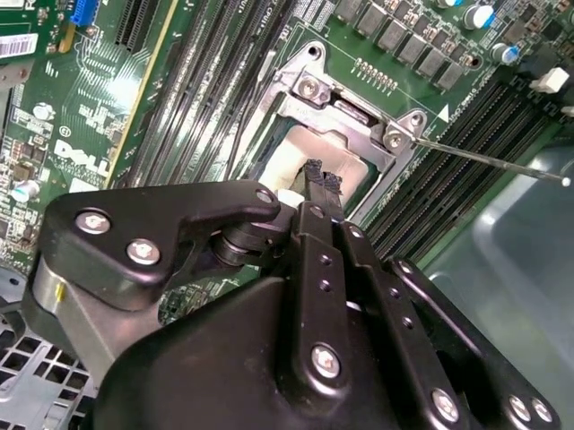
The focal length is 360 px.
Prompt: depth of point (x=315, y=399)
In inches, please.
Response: 2.3 in

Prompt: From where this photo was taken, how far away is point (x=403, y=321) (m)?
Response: 0.084 m

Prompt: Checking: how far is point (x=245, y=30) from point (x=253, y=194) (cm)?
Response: 7.5 cm

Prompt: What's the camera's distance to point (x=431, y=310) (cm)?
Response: 10.4 cm

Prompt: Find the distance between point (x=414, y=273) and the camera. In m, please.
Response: 0.117 m

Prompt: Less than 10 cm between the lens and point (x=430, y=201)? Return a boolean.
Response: false

